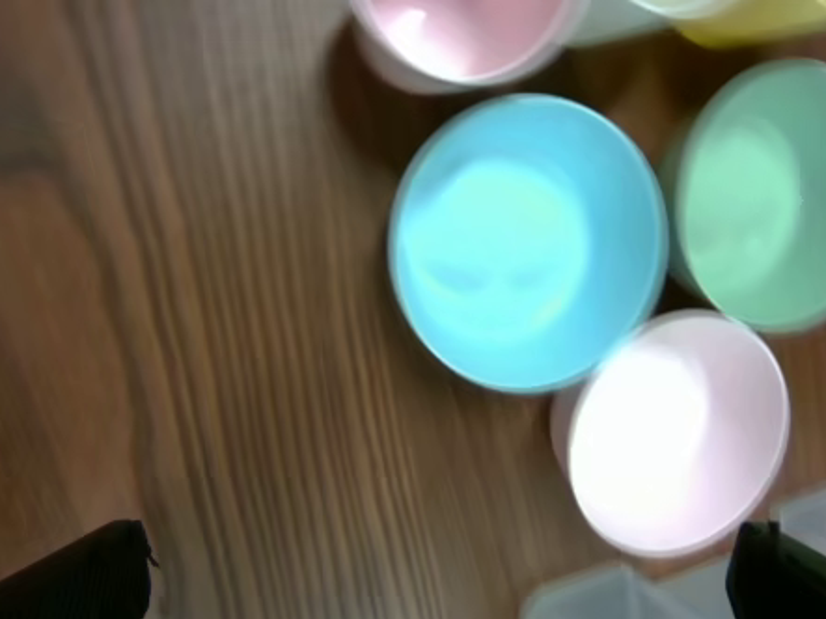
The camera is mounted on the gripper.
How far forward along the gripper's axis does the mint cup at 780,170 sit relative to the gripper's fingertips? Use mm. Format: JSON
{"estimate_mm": 259}

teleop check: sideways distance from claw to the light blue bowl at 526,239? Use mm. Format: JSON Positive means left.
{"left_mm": -40}

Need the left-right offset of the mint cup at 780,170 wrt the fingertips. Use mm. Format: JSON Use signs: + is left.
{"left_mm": -181}

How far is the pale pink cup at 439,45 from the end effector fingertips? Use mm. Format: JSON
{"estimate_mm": 234}

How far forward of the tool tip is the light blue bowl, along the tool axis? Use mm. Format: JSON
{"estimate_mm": 213}

